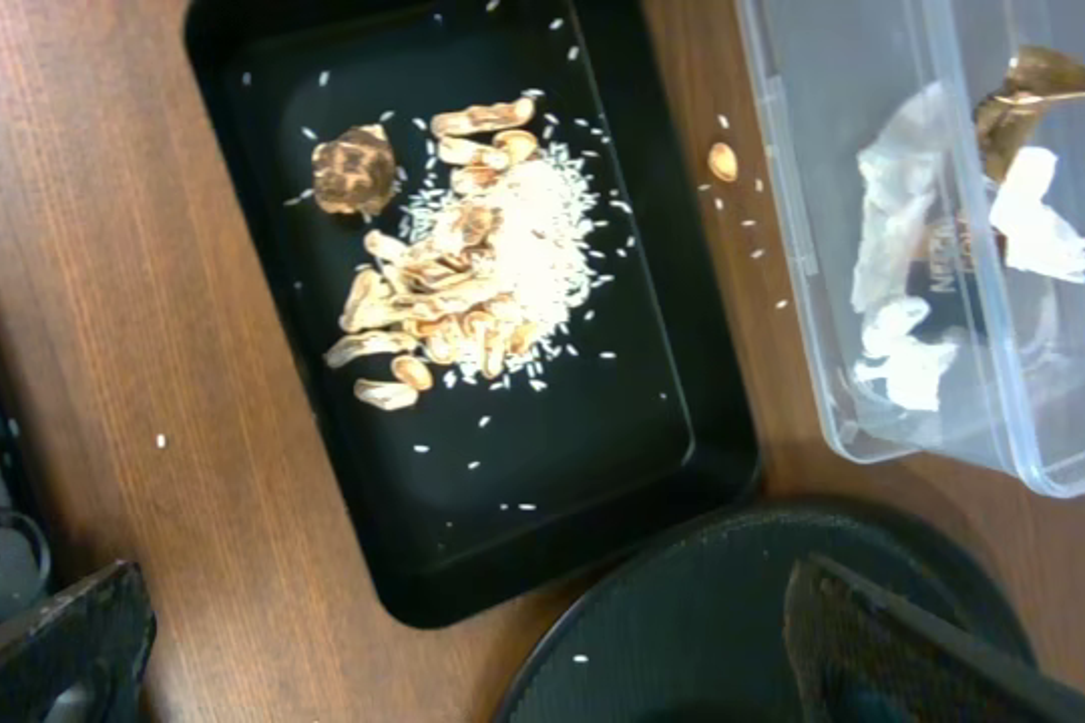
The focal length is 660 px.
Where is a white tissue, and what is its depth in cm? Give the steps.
Position in the image: (1045, 244)
Endpoints: (1012, 164), (1058, 278)
Span in the image = sqrt((1058 - 1012)^2 + (278 - 164)^2) = 123 px
True span: about 6.8 cm
Distance from the camera = focal length * true span / span in the image = 660 * 6.8 / 123 = 36.5 cm
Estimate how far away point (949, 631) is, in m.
0.069
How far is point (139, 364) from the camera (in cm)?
27.6
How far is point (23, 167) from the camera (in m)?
0.261
